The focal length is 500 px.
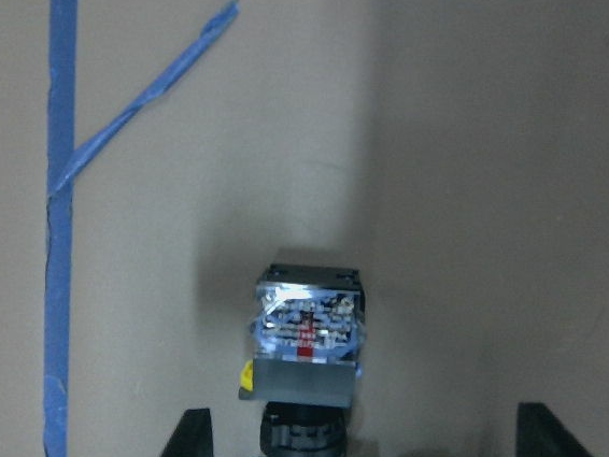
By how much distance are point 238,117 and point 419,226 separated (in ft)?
0.246

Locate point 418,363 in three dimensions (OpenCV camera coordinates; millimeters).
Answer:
(43, 51, 186)

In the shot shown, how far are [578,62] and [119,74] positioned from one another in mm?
157

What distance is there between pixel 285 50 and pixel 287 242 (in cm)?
6.7

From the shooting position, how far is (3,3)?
0.587ft

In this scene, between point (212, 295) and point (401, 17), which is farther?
point (212, 295)

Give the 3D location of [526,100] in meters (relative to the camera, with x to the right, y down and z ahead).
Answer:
(0.075, -0.043, 0.168)

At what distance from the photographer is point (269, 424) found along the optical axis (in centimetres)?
16.5

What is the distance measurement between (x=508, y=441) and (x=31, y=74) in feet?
0.730

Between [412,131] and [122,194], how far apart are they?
0.107 m

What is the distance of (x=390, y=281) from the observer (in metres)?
0.182

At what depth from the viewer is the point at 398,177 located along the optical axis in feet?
0.577

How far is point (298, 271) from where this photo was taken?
176 millimetres

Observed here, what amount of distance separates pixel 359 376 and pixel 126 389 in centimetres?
9.2

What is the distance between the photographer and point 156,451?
0.663 ft

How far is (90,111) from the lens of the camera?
0.598ft

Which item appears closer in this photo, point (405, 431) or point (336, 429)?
point (336, 429)

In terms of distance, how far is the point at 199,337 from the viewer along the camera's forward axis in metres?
0.193

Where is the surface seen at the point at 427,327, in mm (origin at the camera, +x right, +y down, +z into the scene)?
(46, 37, 184)

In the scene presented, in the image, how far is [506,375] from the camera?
18.4 cm
